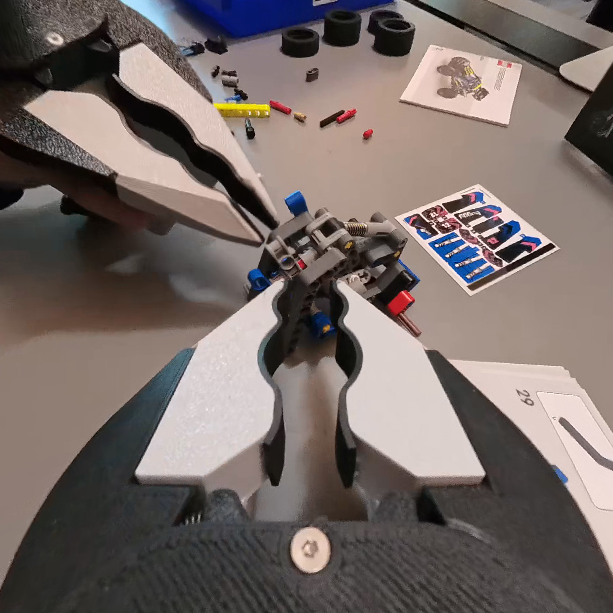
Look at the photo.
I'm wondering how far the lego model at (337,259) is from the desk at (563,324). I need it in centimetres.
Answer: 15.3 centimetres
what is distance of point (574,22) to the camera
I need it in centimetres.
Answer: 47.2 centimetres
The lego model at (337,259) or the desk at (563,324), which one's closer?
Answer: the lego model
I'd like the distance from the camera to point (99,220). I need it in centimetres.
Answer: 23.9 centimetres
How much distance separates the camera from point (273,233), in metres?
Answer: 0.157 metres
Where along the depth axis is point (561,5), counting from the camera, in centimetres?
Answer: 257.5 centimetres
